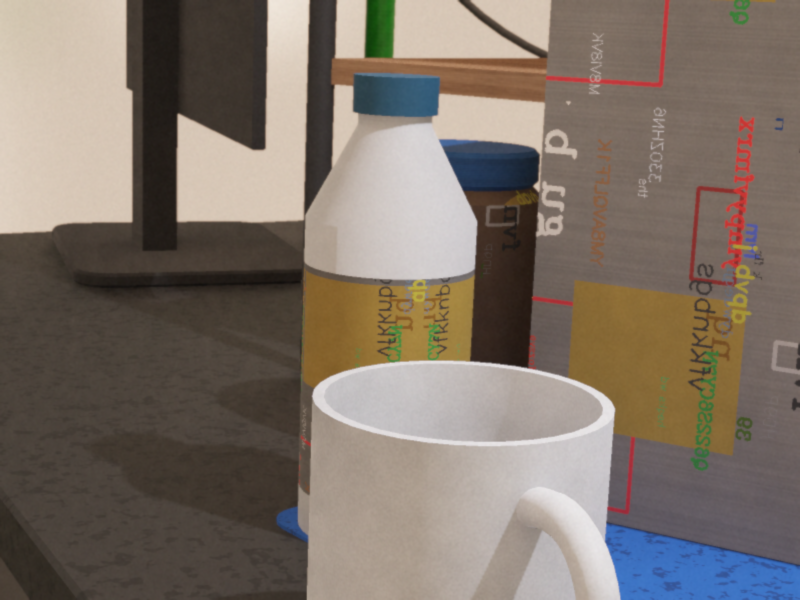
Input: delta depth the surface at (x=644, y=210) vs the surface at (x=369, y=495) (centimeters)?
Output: approx. 14.9 centimeters
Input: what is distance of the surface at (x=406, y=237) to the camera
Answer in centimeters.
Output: approx. 45.5 centimeters
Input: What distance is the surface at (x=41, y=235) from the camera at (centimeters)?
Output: approx. 109.3 centimeters
